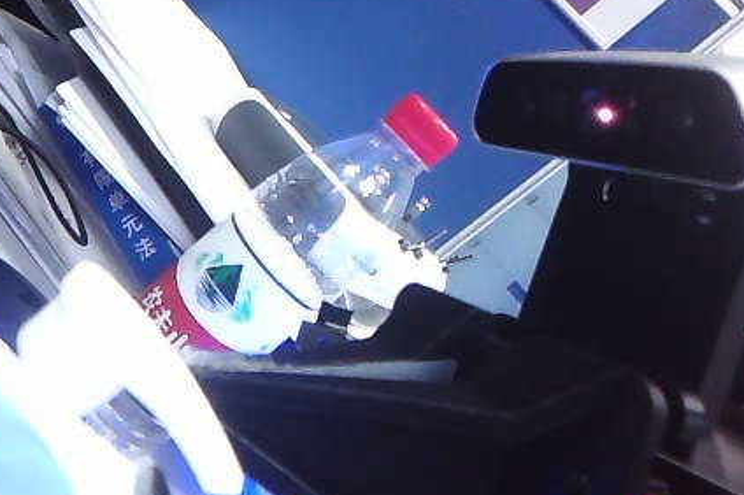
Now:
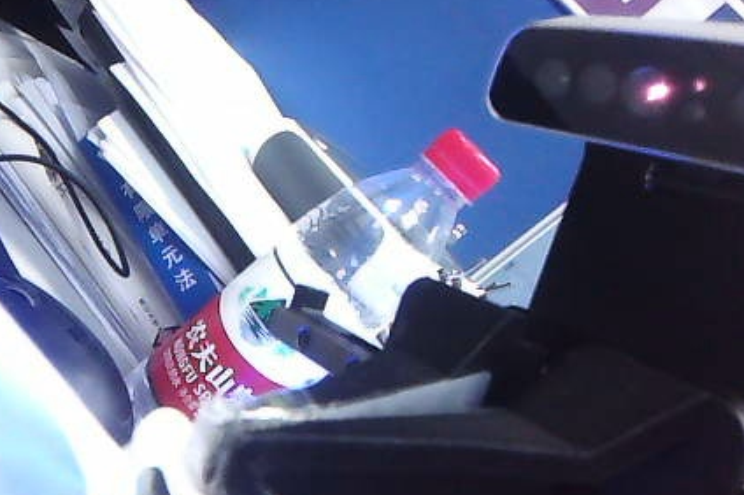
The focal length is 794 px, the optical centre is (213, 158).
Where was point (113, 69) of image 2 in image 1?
[73, 34]
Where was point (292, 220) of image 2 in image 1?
[251, 186]
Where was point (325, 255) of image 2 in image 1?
[283, 221]
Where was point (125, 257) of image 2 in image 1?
[83, 224]
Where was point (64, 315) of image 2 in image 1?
[17, 281]
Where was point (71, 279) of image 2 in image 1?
[29, 248]
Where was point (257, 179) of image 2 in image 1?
[217, 147]
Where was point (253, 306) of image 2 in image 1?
[209, 271]
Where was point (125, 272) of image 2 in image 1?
[84, 241]
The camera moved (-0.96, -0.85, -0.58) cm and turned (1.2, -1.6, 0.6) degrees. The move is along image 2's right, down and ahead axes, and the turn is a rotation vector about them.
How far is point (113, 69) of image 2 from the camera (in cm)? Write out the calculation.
In image 1: (73, 34)
Lens distortion: small
Without the rotation = (73, 34) rotated by (-1.2, 1.6, -0.6) degrees = (95, 53)
Parallax in x = 95 − 113 = -18 px
Pixels from centre = 95 − 213 = -118 px
Depth = (focal length × move right − pixels from centre × move ahead) ÷ parallax = (794 × (-0.96) − (-118) × (-0.58)) ÷ (-18) = (-762.24 − 68.44) ÷ (-18) = -830.68 ÷ (-18) = 46.1 cm
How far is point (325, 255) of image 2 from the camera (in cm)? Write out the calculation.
In image 1: (283, 221)
Lens distortion: small
Without the rotation = (283, 221) rotated by (-1.2, 1.6, -0.6) degrees = (306, 237)
Parallax in x = 306 − 325 = -19 px
Pixels from centre = 306 − 213 = 93 px
Depth = (focal length × move right − pixels from centre × move ahead) ÷ parallax = (794 × (-0.96) − 93 × (-0.58)) ÷ (-19) = (-762.24 − (-53.94)) ÷ (-19) = -708.3 ÷ (-19) = 37.3 cm
